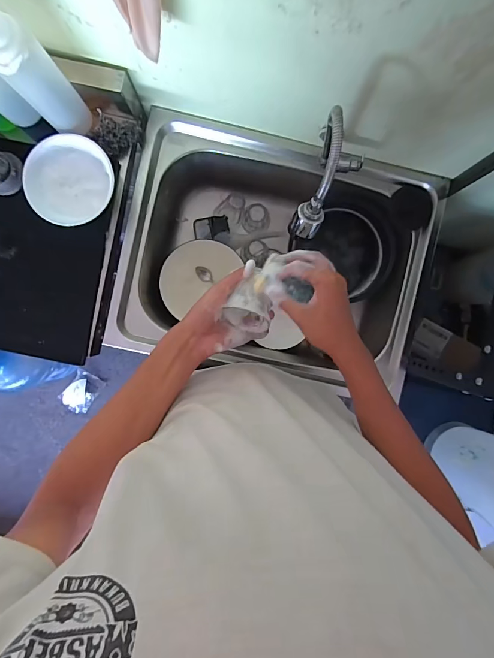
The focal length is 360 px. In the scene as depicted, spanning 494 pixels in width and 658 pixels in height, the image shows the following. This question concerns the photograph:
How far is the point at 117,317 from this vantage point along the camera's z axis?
2.385 feet

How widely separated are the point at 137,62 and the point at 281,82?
242 mm

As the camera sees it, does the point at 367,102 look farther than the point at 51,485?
Yes

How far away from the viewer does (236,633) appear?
172 mm

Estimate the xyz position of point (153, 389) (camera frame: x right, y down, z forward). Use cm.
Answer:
(-11.8, 7.6, 45.2)

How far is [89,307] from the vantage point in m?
0.711

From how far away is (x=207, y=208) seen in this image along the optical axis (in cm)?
91.3

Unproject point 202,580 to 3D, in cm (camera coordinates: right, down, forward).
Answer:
(-2.4, 13.7, 19.4)

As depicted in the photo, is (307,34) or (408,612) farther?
(307,34)

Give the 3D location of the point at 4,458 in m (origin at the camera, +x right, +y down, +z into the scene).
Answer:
(-1.093, 0.585, 1.604)

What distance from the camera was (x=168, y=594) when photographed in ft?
0.614

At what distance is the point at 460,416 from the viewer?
81.3cm

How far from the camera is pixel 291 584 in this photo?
0.650 feet

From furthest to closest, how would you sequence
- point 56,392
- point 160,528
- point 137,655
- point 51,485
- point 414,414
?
1. point 56,392
2. point 414,414
3. point 51,485
4. point 160,528
5. point 137,655

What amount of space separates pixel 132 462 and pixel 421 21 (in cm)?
57.1

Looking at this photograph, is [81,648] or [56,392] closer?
[81,648]

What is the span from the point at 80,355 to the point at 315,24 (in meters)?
0.654

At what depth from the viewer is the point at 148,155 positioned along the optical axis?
717 mm

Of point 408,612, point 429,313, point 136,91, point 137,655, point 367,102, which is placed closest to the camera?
point 137,655

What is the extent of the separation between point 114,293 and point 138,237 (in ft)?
0.412

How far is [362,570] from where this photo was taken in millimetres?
212

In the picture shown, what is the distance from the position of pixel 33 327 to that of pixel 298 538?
0.684 meters

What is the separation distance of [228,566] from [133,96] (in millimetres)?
759
